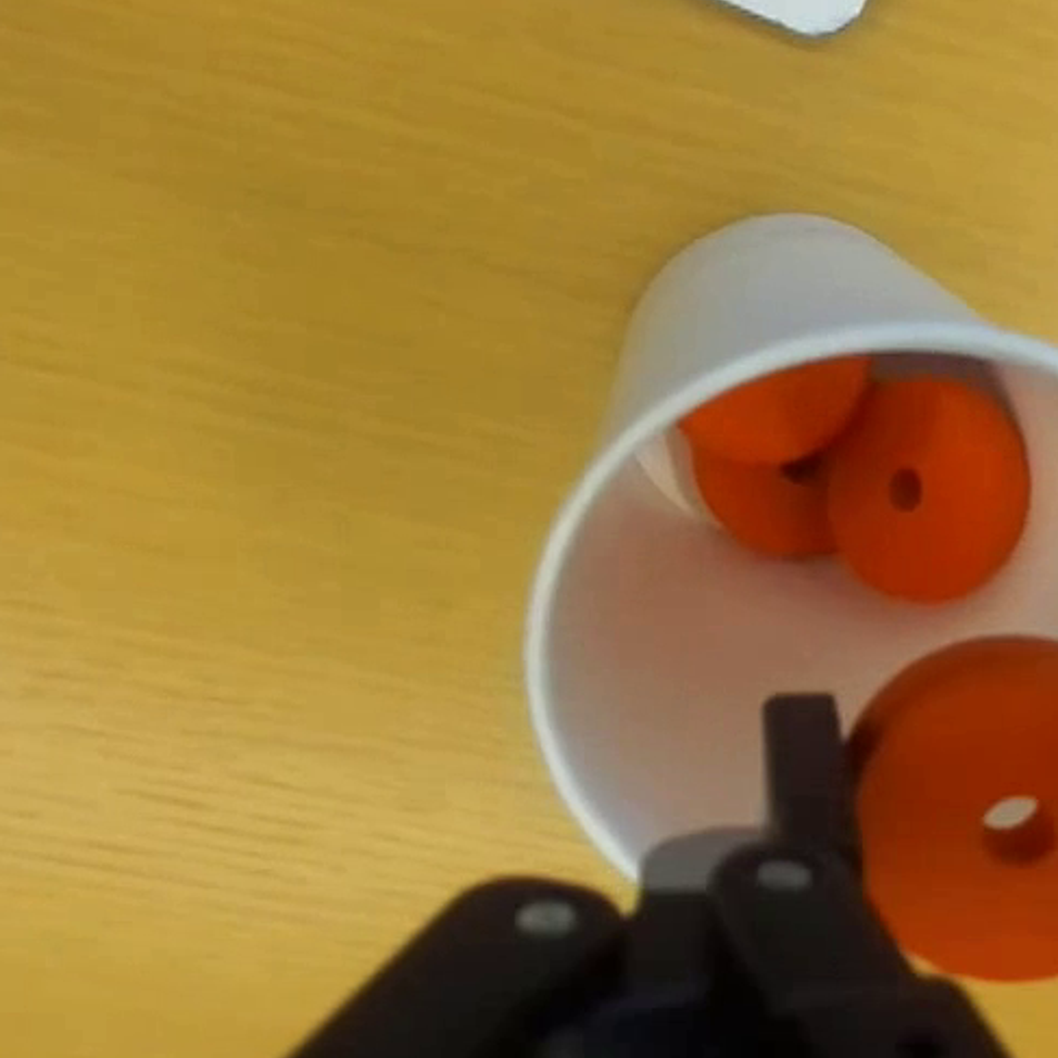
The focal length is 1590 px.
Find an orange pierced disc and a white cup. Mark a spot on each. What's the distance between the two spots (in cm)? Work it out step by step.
Orange pierced disc: pixel (767, 424), depth ≈ 25.6 cm
White cup: pixel (767, 320), depth ≈ 18.6 cm
Offset in the image plane ≈ 0.5 cm
Depth offset = 25.6 - 18.6 = 7.0 cm
Total distance = sqrt(offset in the image plane^2 + depth offset^2) = sqrt(0.5^2 + 7.0^2) = 7.0 cm
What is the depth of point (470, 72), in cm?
26.2
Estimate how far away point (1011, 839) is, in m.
0.167
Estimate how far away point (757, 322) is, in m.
0.188
